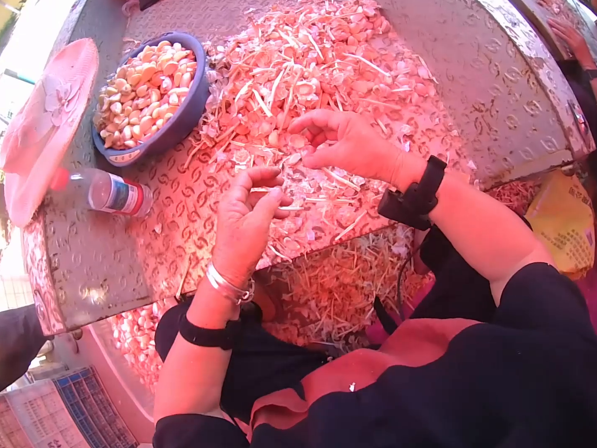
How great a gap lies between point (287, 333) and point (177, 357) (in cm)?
55.8

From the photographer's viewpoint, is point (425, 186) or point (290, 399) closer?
point (425, 186)

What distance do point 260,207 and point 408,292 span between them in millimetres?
585

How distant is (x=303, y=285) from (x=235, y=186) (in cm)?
48.4

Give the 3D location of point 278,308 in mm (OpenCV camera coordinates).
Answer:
(-60, 252, 742)

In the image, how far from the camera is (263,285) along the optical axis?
0.746 m

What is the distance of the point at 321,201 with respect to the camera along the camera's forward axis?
1.311ft

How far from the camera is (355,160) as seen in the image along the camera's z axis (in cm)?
26.3

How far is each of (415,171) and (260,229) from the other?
17.1 cm

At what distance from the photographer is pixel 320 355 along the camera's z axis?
429mm

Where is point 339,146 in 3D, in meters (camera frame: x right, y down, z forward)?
(0.045, -0.084, 0.271)

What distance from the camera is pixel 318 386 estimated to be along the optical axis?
0.910ft

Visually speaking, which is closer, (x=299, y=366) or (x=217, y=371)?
(x=217, y=371)

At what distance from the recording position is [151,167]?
463 mm

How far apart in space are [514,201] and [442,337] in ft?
2.451

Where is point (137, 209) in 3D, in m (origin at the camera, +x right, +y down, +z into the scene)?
(-0.297, -0.029, 0.411)

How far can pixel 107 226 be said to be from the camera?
0.383 meters

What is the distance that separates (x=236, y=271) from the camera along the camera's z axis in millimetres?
243

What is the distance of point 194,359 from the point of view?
0.228 m

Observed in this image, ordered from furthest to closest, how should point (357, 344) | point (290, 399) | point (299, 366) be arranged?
point (357, 344), point (299, 366), point (290, 399)

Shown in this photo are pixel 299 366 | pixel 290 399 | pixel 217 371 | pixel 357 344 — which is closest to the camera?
pixel 217 371

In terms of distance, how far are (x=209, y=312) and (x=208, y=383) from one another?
8.6 cm
